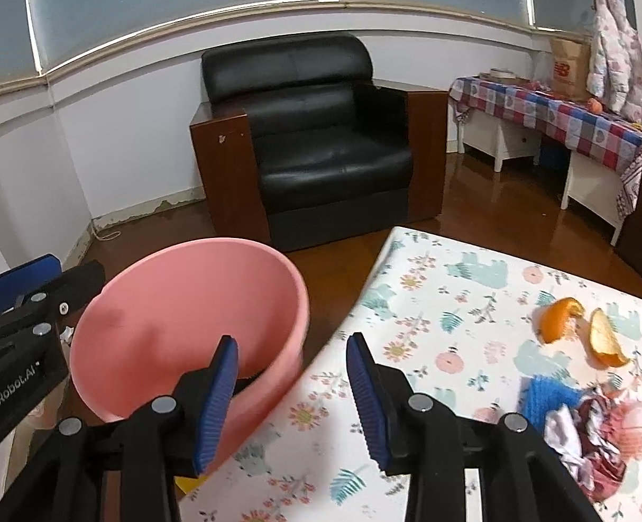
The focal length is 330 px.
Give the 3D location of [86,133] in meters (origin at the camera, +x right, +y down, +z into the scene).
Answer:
(-1.218, -0.681, 1.287)

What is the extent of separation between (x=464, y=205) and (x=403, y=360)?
4.474 feet

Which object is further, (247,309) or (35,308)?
(247,309)

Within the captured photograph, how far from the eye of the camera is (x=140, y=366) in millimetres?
320

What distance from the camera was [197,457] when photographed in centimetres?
6.3

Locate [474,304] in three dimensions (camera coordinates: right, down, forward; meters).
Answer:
(0.144, 0.040, 0.281)

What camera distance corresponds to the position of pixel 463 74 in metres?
1.704

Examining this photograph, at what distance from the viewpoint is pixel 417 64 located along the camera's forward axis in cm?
160.7

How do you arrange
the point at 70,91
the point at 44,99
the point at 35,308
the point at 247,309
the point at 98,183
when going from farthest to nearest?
1. the point at 98,183
2. the point at 70,91
3. the point at 44,99
4. the point at 247,309
5. the point at 35,308

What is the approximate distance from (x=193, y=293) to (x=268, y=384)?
200mm

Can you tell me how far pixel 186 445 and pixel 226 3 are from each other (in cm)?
173.9

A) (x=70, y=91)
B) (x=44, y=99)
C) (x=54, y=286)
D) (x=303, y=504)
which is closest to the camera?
(x=54, y=286)

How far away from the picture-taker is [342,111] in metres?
1.358

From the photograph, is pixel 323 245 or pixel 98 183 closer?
pixel 323 245

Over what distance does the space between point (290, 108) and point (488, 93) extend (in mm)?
1157

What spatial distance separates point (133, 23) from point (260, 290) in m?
1.617

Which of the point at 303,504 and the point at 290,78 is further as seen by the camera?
the point at 290,78

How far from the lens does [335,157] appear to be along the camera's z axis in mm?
1063

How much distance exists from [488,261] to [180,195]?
169.6 centimetres

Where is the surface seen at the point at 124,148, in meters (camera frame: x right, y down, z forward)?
(-1.029, -0.600, 1.418)

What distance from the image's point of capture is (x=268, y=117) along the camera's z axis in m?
1.286

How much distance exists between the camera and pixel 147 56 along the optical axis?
3.837 ft

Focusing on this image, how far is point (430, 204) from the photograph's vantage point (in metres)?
1.252
